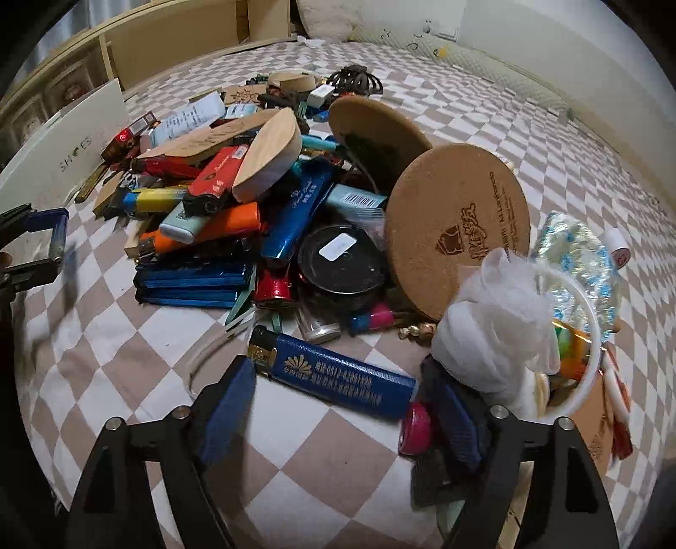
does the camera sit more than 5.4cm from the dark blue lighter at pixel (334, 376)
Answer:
yes
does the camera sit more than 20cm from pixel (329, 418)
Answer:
no
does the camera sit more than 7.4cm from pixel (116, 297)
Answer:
yes
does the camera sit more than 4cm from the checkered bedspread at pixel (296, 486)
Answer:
yes
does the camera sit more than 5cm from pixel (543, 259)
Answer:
yes
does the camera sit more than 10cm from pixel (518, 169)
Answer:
yes
